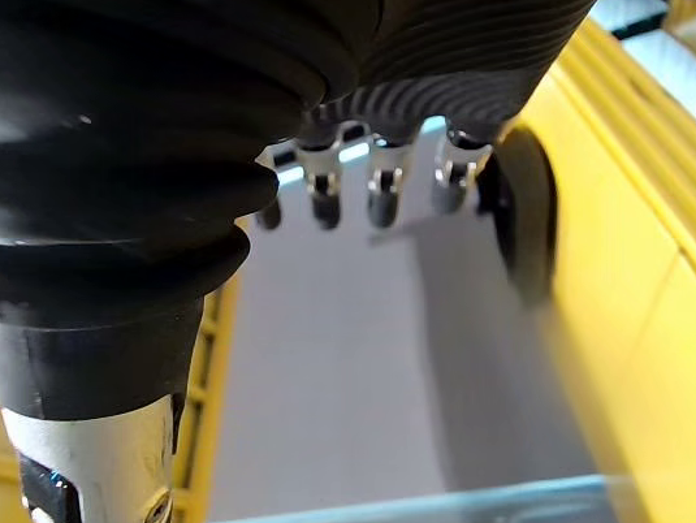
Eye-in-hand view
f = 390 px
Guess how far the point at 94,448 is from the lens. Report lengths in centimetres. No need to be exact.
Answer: 6 centimetres
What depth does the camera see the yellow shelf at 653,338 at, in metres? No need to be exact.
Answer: 0.25 metres
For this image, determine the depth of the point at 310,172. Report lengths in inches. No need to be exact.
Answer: 6 inches
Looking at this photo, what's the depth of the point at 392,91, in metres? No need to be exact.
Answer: 0.10 metres
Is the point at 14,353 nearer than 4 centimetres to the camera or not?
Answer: no
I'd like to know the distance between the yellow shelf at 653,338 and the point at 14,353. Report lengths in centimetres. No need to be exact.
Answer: 31 centimetres
